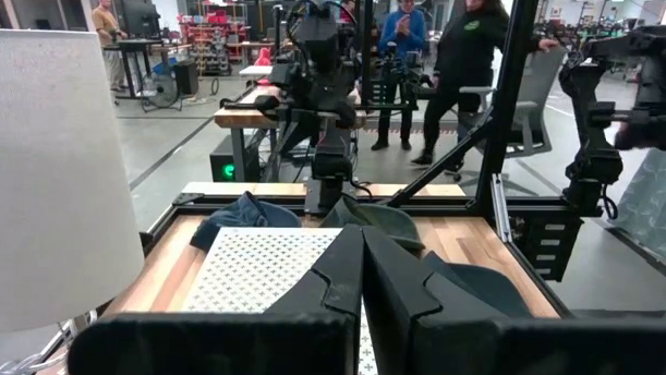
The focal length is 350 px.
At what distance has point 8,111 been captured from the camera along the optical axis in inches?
9.69

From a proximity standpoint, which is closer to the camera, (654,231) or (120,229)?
(120,229)

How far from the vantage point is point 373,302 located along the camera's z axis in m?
0.087

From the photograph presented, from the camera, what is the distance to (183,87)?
18.294 feet

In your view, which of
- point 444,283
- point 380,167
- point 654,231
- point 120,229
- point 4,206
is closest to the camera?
point 444,283

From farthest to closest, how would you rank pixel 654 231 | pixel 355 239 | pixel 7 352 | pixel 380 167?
pixel 380 167 > pixel 654 231 > pixel 7 352 > pixel 355 239

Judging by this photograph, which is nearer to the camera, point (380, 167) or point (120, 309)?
point (120, 309)

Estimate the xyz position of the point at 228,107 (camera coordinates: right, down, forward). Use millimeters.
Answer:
(-585, -448, 1965)

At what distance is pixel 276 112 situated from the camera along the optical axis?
1.973ft

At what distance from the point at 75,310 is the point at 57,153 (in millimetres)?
147

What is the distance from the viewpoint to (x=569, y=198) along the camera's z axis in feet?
2.843

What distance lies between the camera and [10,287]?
0.287m

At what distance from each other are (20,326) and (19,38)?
0.238m

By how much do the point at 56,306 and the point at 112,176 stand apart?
12.4cm

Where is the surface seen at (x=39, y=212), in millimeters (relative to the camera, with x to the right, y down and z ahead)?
(-235, 20, 278)

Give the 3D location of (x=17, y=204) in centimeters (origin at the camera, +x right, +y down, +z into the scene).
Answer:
(-24.4, 1.3, 26.8)

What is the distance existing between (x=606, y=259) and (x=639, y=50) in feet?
6.848

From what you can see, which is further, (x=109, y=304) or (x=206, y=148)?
(x=206, y=148)

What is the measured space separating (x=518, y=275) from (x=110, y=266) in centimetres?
64.5

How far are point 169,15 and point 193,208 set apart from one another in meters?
5.514

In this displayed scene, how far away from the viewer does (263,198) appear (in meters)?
0.898

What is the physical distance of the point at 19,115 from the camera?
0.823ft

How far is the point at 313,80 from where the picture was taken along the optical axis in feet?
1.897
